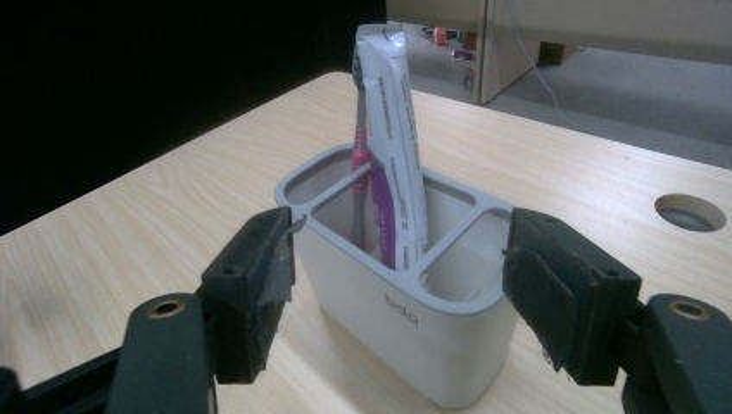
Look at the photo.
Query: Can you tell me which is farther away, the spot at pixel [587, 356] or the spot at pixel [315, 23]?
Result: the spot at pixel [315, 23]
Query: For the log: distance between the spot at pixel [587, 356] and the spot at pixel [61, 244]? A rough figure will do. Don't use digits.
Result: four hundred ninety millimetres
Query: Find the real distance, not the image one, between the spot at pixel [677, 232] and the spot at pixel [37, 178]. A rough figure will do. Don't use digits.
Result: seven hundred seven millimetres
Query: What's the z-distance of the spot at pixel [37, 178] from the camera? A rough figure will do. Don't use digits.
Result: four hundred seventy-nine millimetres
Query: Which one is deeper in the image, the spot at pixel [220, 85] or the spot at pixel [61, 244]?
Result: the spot at pixel [220, 85]
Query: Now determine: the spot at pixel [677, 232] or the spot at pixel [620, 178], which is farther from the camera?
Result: the spot at pixel [620, 178]
